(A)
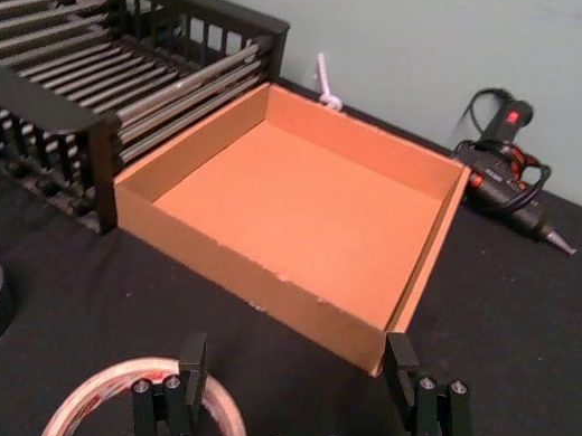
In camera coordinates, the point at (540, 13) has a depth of 14.9 inches.
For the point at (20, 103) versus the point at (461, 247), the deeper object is the point at (461, 247).
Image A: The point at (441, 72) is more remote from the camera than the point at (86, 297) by 7.2 inches.
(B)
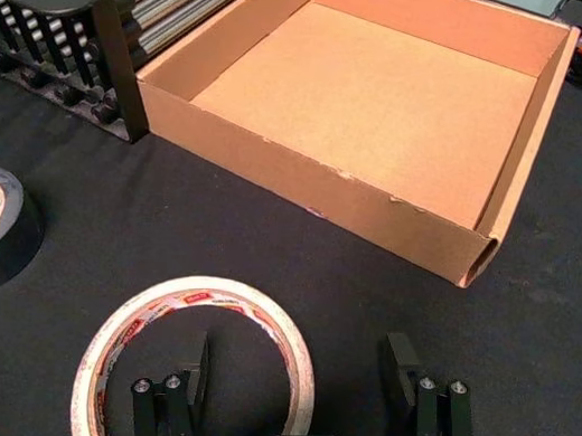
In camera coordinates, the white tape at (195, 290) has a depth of 7.7 inches.
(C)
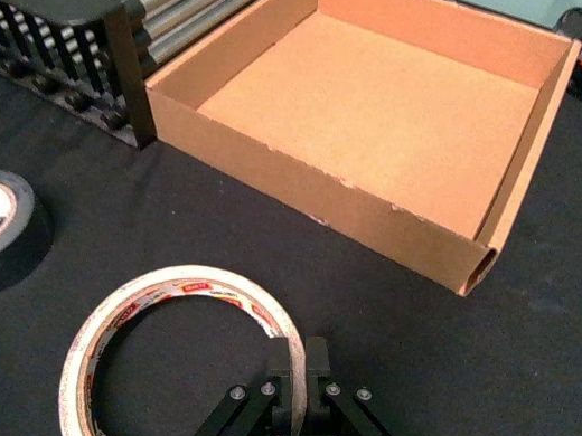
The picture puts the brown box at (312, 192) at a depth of 8.7 inches.
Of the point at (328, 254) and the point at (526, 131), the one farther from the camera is the point at (526, 131).
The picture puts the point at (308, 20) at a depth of 14.4 inches.
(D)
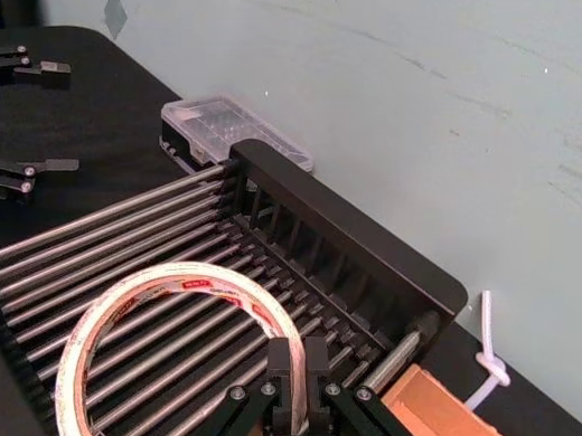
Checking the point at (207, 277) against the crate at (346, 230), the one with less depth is the point at (207, 277).
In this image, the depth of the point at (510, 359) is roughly 14.6 inches.
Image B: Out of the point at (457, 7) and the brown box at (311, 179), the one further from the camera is the point at (457, 7).
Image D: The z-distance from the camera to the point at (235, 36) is 19.5 inches.
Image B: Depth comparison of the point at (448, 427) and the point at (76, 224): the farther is the point at (76, 224).
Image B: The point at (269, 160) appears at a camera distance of 8.7 inches.
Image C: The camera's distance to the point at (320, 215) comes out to 9.1 inches.
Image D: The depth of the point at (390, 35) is 14.0 inches.
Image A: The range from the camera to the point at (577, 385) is 10.8 inches.
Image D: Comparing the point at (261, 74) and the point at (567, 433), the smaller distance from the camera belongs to the point at (567, 433).
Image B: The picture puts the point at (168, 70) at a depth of 9.9 inches.
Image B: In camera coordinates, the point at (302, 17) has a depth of 13.9 inches.
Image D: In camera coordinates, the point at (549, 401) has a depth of 13.6 inches.
